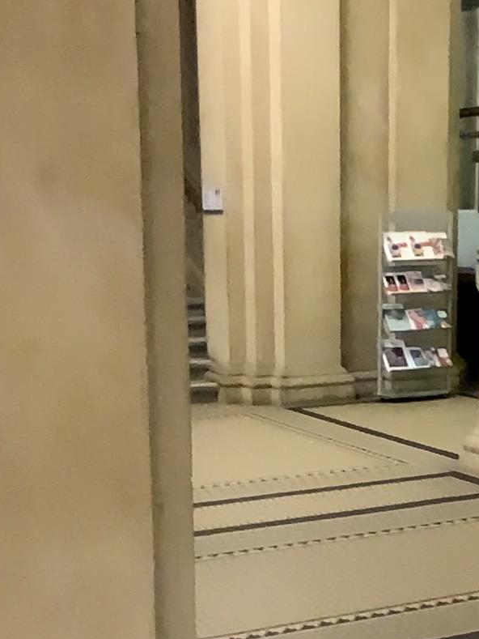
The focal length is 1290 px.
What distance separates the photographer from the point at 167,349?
3508 millimetres

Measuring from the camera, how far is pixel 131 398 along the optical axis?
11.1 feet

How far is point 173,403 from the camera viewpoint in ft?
11.7

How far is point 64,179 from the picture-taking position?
3.27 m

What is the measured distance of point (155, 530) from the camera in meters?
3.50
